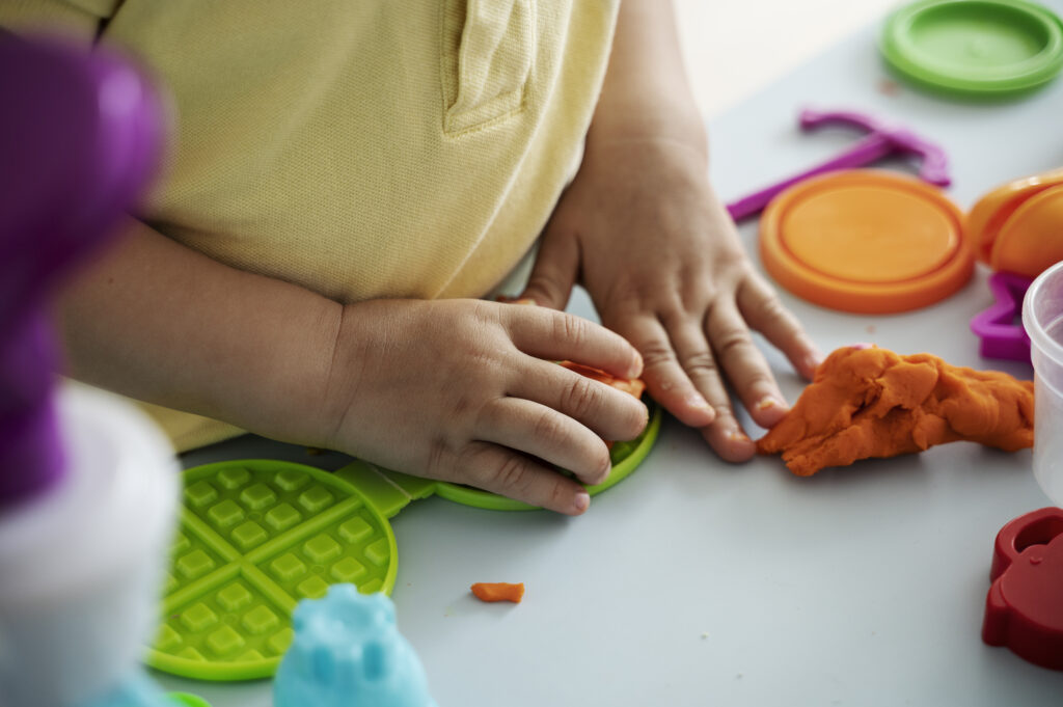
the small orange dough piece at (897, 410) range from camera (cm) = 49.2
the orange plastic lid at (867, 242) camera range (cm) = 58.4
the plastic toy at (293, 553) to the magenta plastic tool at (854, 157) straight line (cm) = 28.3
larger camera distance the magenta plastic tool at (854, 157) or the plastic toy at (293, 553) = magenta plastic tool
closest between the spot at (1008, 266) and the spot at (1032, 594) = spot at (1032, 594)
